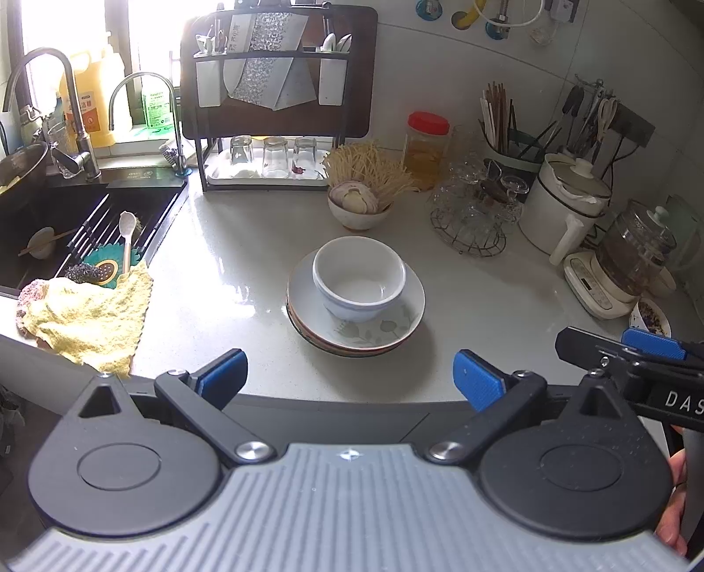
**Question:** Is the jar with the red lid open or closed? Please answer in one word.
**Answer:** Closed

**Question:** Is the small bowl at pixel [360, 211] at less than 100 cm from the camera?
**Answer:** Yes.

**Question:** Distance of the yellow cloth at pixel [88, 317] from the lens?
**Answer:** 39.5 cm.

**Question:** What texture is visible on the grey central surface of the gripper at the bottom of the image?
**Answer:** The surface has a ribbed texture with parallel ridges.

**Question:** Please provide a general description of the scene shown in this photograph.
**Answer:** The photograph shows a kitchen counter beside a dark sink, with stacked dishes near the centre and various utensils, glasses and appliances towards the back and right. A gripper with dark arms and blue pads extends into the view from the bottom. Bright light enters through a window at the upper left.

